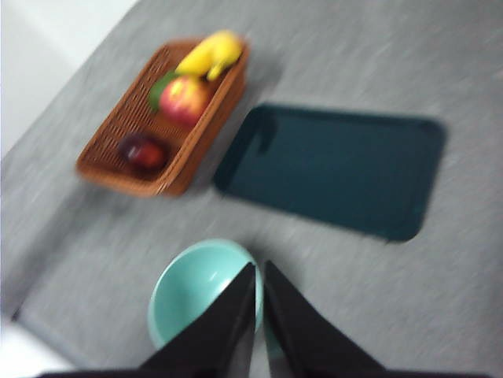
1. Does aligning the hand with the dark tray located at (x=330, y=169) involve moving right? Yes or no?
yes
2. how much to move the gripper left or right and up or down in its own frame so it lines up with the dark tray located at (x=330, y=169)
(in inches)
The gripper should go 3.5 inches right and 2.5 inches down.
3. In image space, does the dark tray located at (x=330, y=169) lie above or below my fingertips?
The dark tray located at (x=330, y=169) appears above the fingertips in the photo.
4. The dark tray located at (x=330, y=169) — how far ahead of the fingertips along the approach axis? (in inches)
12.0 inches along the approach axis.
